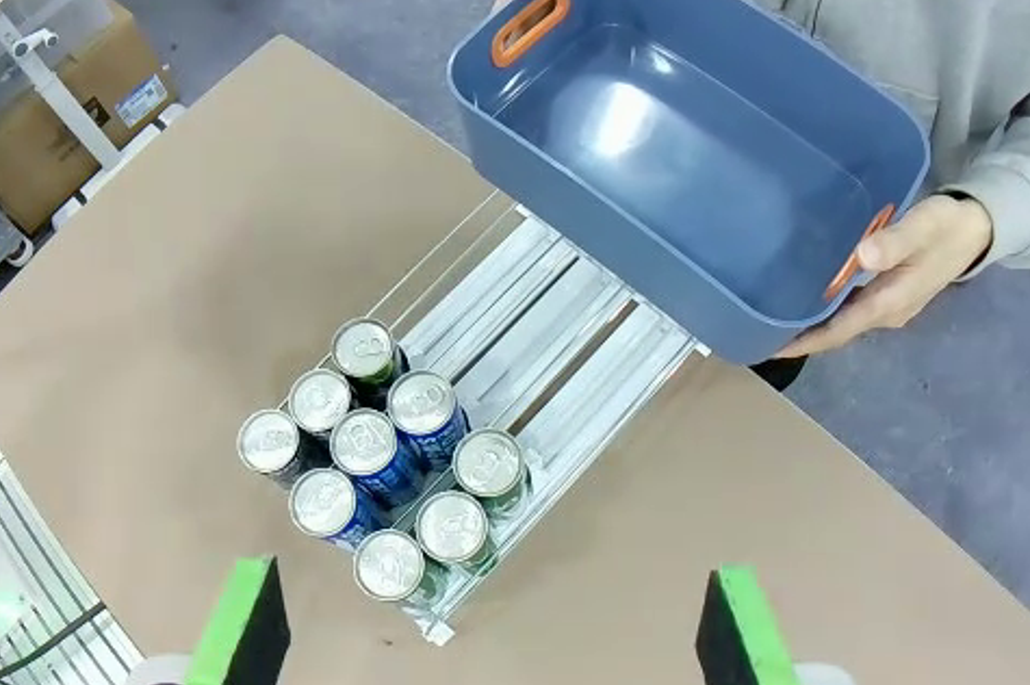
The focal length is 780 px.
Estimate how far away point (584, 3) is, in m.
0.53
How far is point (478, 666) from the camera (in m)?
0.64
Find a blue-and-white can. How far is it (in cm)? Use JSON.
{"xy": [328, 506], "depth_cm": 56.1}
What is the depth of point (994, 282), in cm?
166.4
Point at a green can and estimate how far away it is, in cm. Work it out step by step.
Position in the image: (491, 469)
Opposite edges: (472, 494), (519, 447)
Span in pixels = √((519 − 472)² + (494 − 447)²) = 66 px
Real span ≈ 4.9 cm
Depth = focal length × real span ÷ span in pixels = 780 × 4.9 ÷ 66 = 57.9 cm
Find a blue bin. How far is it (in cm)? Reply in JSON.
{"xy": [660, 118], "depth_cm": 55.0}
